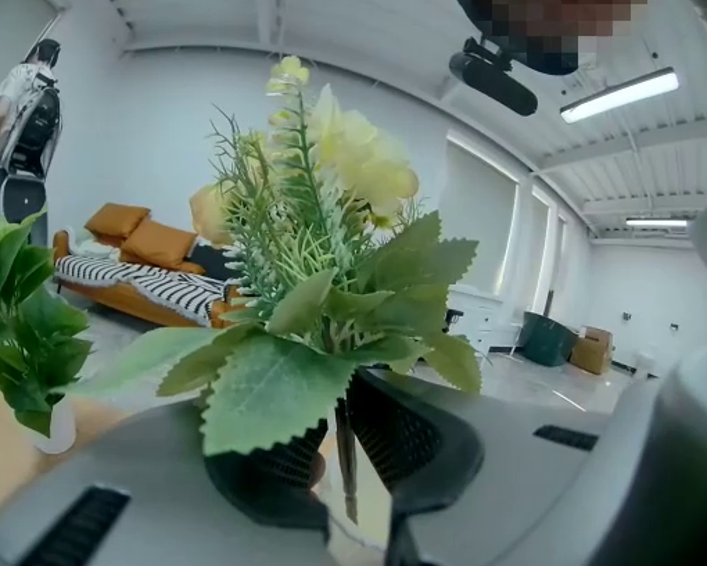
Operator: Measure how far the spot at (356,107) and the spot at (158,261) are from each other. Report lengths in metres.
Robot: 2.18m
Operator: I want to know how far the spot at (526,229) is from the spot at (492,287). Report lengths in metres.
Robot: 1.06m
Operator: From the camera, how far is the spot at (492,287) in metres?
Robot: 2.44m
Operator: If I'm looking through this camera, how far away is the spot at (433,114) in metres?
Robot: 1.83m
Operator: Determine whether the spot at (258,97) is located at a distance greater than 0.7m from the camera. (yes/no)
Robot: Yes
